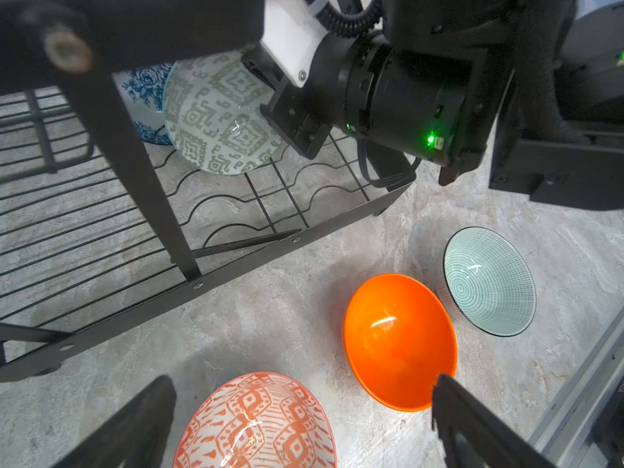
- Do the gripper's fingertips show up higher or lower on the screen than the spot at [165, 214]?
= lower
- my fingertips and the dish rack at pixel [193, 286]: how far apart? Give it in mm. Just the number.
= 158
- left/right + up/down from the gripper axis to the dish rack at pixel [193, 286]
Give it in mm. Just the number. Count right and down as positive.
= -89, 48
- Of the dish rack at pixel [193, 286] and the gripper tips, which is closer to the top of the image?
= the dish rack at pixel [193, 286]
